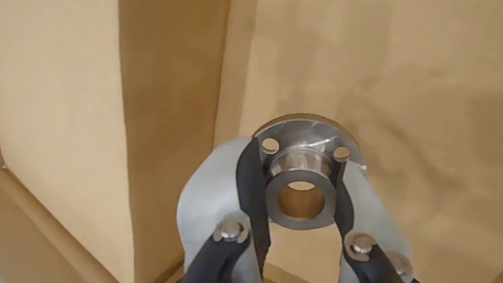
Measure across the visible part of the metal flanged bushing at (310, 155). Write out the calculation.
Physical size ≈ 4.8 cm
Endpoints: (304, 114), (322, 226)
Apparent size = √((322 - 304)² + (226 - 114)²) = 113 px
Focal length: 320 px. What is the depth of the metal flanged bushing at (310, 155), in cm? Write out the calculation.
Distance from the camera = focal length × physical size / apparent size = 320 × 4.8 / 113 = 13.6 cm
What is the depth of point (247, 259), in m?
0.092
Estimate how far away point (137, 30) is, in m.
0.128
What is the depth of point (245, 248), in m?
0.092
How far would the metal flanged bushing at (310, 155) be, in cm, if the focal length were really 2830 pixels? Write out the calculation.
Distance from the camera = focal length × physical size / apparent size = 2830 × 4.8 / 113 = 120.2 cm
